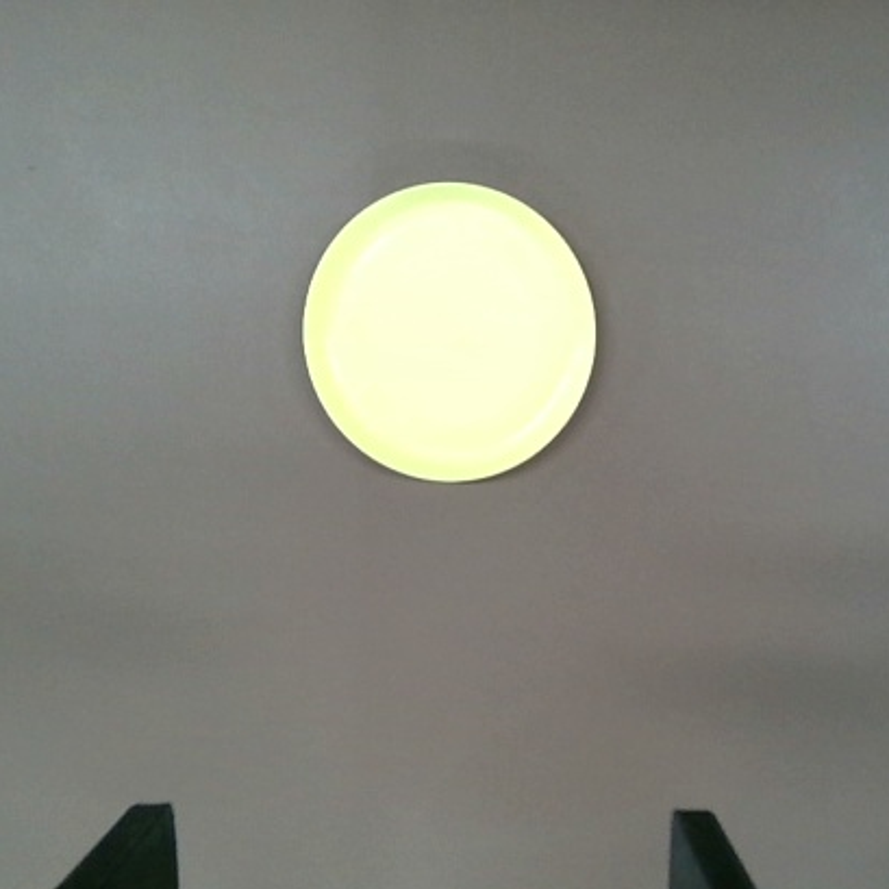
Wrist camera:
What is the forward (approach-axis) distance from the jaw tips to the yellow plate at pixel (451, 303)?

~399 mm

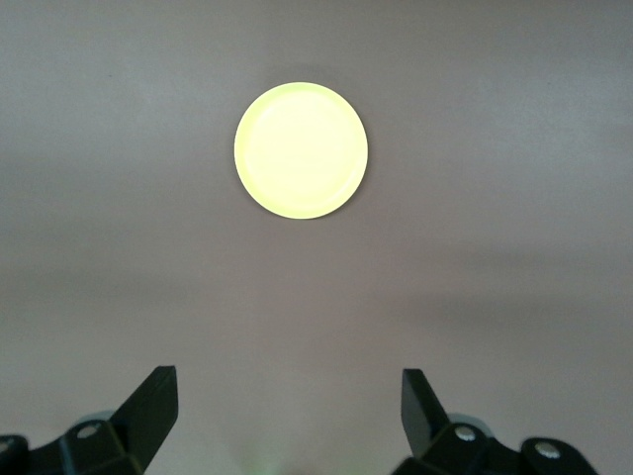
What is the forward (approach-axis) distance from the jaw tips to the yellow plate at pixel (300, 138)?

~397 mm

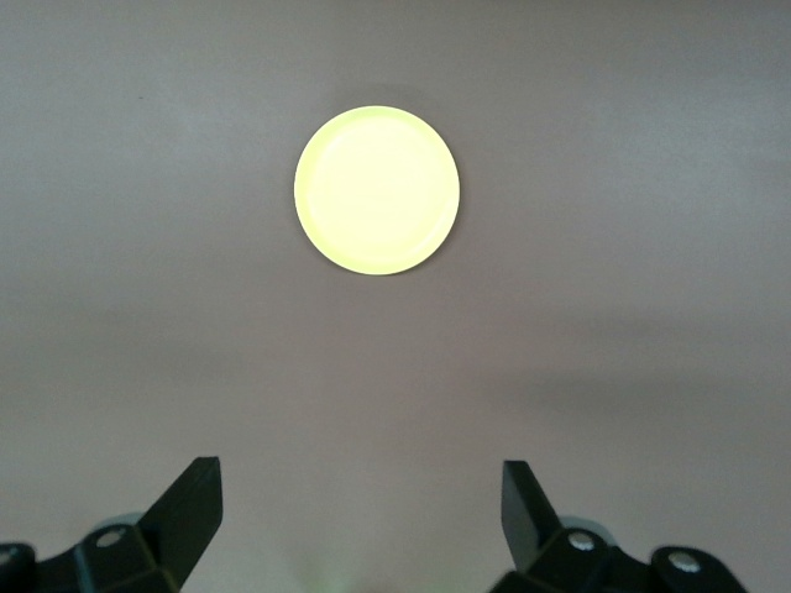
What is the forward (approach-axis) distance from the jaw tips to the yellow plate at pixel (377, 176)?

~403 mm

